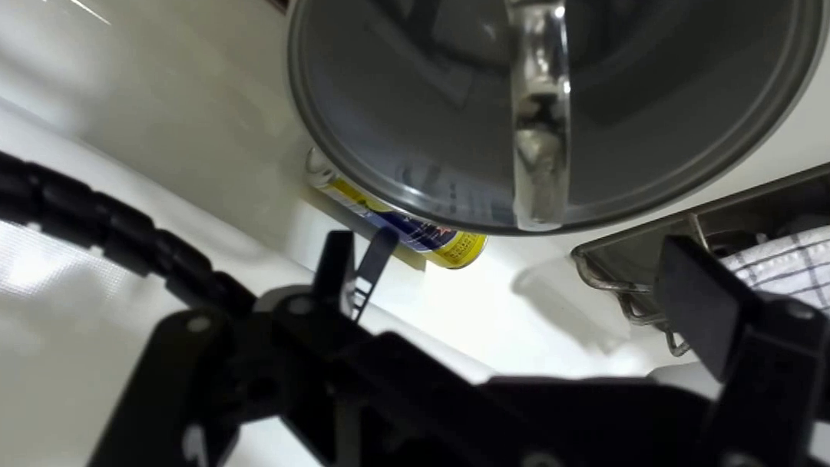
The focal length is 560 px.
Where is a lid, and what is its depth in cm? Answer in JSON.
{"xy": [424, 106], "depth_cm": 23.1}
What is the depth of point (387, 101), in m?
0.22
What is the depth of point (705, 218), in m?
0.45
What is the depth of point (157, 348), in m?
0.10
